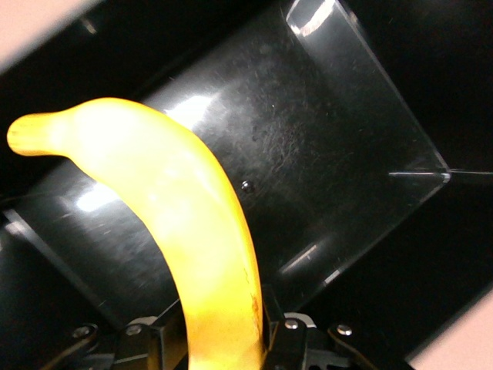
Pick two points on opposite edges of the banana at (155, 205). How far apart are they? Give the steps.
Real size: about 10.9 cm
Endpoints: (75, 106), (262, 338)
Apparent size = sqrt((262 - 75)^2 + (338 - 106)^2) = 298 px
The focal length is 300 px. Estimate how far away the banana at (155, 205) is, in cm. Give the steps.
Depth = focal length * real size / apparent size = 300 * 10.9 / 298 = 11.0 cm
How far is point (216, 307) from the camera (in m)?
0.106
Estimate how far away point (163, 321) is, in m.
0.119
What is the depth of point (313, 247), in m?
0.256
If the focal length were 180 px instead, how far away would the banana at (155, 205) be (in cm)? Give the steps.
Depth = focal length * real size / apparent size = 180 * 10.9 / 298 = 6.6 cm
